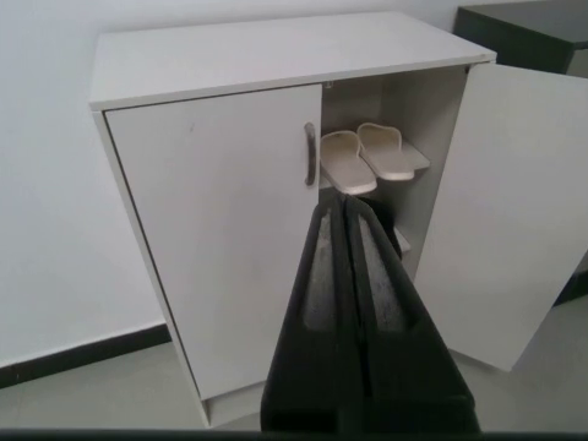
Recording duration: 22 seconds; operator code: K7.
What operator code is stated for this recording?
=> The stated operator code is K7.
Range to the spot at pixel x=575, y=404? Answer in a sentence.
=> The spot at pixel x=575, y=404 has a depth from the camera of 105.9 cm.
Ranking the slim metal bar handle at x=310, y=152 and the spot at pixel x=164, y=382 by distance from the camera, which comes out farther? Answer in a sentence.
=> Of the two, the slim metal bar handle at x=310, y=152 and the spot at pixel x=164, y=382, the farther is the spot at pixel x=164, y=382.
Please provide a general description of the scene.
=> A white two-door cabinet stands on a pale floor against a white wall with a dark baseboard. Its right door is open, revealing a pair of light-coloured slippers on a shelf. A dark gripper extends into the view from the bottom, and a dark piece of furniture is partly visible at the upper right.
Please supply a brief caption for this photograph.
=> Gripper facing a partly open shoe cabinet
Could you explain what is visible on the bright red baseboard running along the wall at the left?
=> The baseboard along the wall at the left is black rather than bright red, and nothing is visible on it.
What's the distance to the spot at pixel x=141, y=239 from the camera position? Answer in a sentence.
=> The spot at pixel x=141, y=239 lies at roughly 53.8 cm from the camera.
